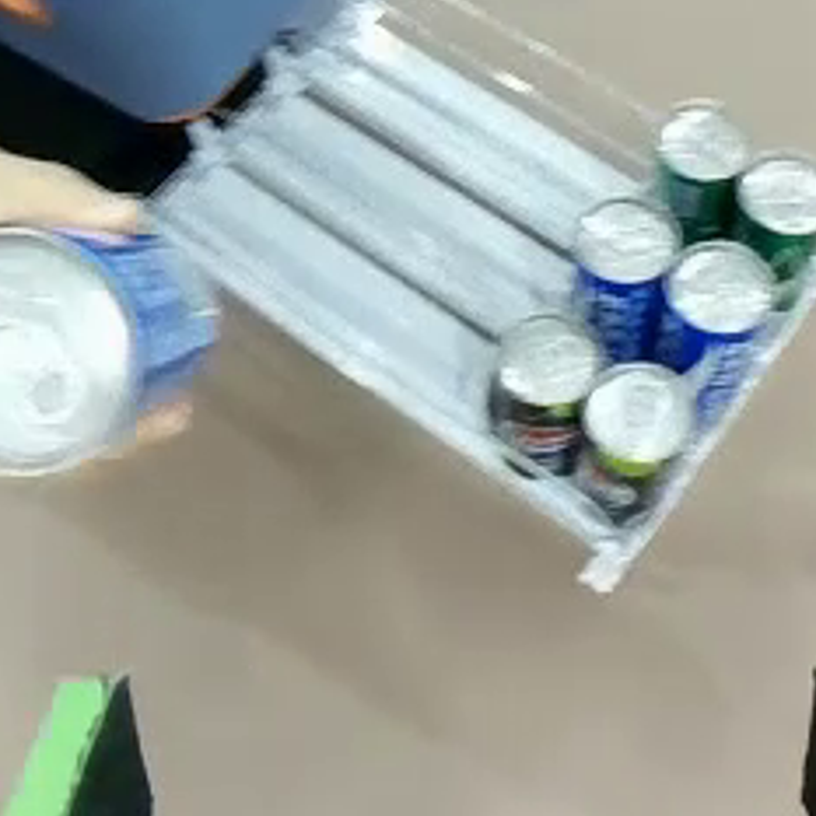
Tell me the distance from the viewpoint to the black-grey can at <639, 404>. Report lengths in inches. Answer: 23.7in
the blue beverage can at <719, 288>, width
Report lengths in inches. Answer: 1.9in
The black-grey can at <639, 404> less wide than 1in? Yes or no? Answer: no
